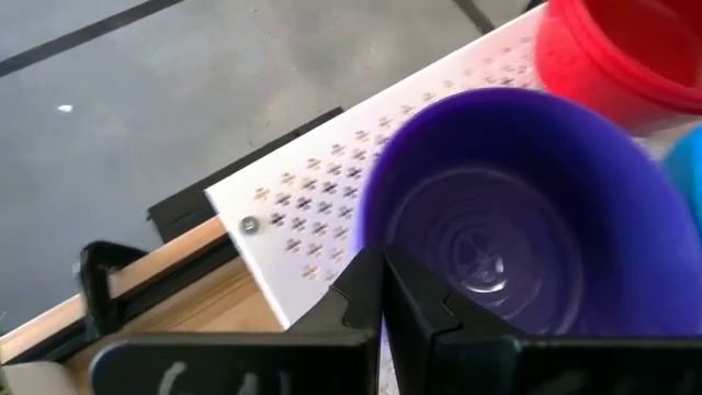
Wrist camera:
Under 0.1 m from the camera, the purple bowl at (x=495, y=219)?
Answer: no
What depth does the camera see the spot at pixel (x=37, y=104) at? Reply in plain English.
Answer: In camera coordinates, the spot at pixel (x=37, y=104) has a depth of 1.302 m.
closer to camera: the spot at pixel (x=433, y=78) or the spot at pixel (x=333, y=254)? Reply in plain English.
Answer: In this photo, of the spot at pixel (x=433, y=78) and the spot at pixel (x=333, y=254), the one closer to the camera is the spot at pixel (x=333, y=254).
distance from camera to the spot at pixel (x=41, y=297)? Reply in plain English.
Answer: From the viewpoint of this photo, the spot at pixel (x=41, y=297) is 1.110 m away.
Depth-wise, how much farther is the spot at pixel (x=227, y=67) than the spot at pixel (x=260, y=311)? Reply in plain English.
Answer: The depth gap between the spot at pixel (x=260, y=311) and the farther spot at pixel (x=227, y=67) is 1.056 m.
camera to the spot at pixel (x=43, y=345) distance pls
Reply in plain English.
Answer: The distance between the camera and the spot at pixel (x=43, y=345) comes out to 0.284 m.
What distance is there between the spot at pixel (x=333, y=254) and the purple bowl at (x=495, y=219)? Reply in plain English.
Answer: Measured point to point, the spot at pixel (x=333, y=254) and the purple bowl at (x=495, y=219) are 0.078 m apart.
